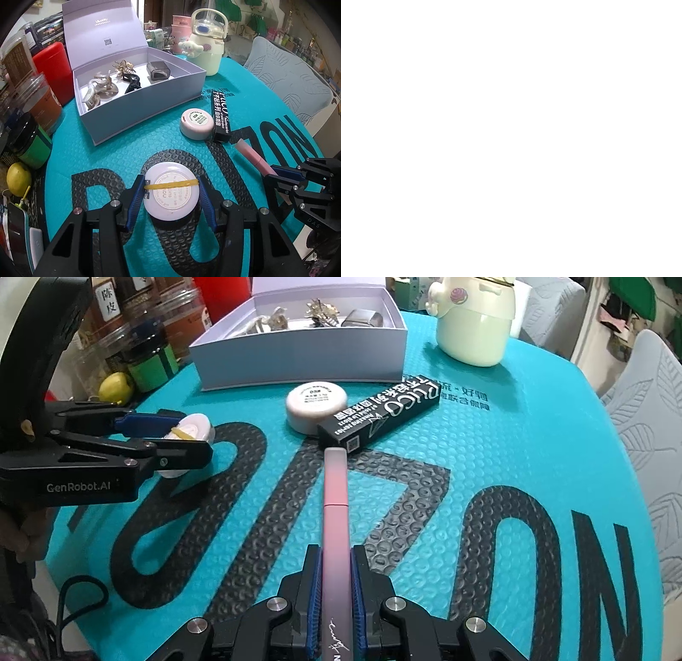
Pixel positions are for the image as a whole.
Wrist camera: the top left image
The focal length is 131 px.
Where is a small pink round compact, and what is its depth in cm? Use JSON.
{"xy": [197, 123], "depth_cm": 17.3}
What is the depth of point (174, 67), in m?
0.267
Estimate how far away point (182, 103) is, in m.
0.229
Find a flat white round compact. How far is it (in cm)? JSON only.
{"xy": [172, 195], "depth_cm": 10.6}
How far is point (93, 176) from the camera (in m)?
0.143
